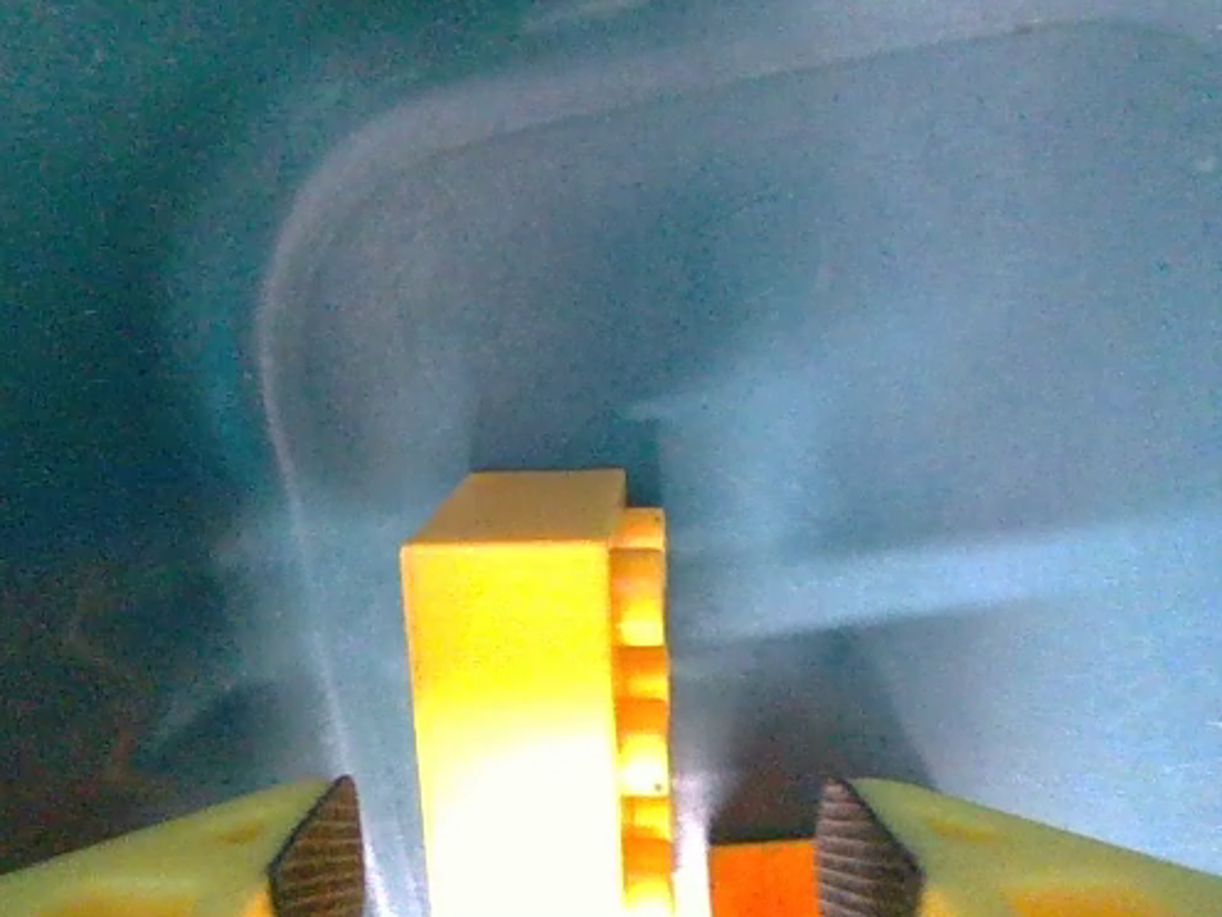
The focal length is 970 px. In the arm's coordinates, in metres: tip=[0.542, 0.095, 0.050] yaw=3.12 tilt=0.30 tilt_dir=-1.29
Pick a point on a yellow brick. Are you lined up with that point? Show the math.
Yellow brick: at (523, 703)
Going straight down, the gripper lands at: (589, 826)
Offset right in the picture ~ -0.005 m
Offset up in the picture ~ 0.013 m
Picture right, in the arm's axes = (cos(yaw), sin(yaw)) = (cos(3.12), sin(3.12)) = (-1.000, 0.022)
Picture up, in the arm's axes = (-sin(yaw), cos(yaw)) = (-0.022, -1.000)
Move = offset right * picture right + offset up * picture up = -0.005 * (-1.000, 0.022) + 0.013 * (-0.022, -1.000) = (0.005, -0.013) m
Target = tip + move = (0.542, 0.095) + (0.005, -0.013) = (0.547, 0.082) m
Distance to move = sqrt(0.005**2 + (-0.013)**2) = 0.014 m
Lined up (within 0.02 m)? 0.014 < 0.02, so yes
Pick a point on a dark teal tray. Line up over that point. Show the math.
Dark teal tray: at (967, 309)
Going straight down, the gripper lands at: (589, 826)
Offset right in the picture ~ 0.041 m
Offset up in the picture ~ 0.049 m
Picture right, in the arm's axes = (cos(yaw), sin(yaw)) = (cos(3.12), sin(3.12)) = (-1.000, 0.022)
Picture up, in the arm's axes = (-sin(yaw), cos(yaw)) = (-0.022, -1.000)
Move = offset right * picture right + offset up * picture up = 0.041 * (-1.000, 0.022) + 0.049 * (-0.022, -1.000) = (-0.042, -0.048) m
Target = tip + move = (0.542, 0.095) + (-0.042, -0.048) = (0.500, 0.047) m
Distance to move = sqrt((-0.042)**2 + (-0.048)**2) = 0.064 m
Already lined up (within 0.02 m)? 0.064 >= 0.02, so no
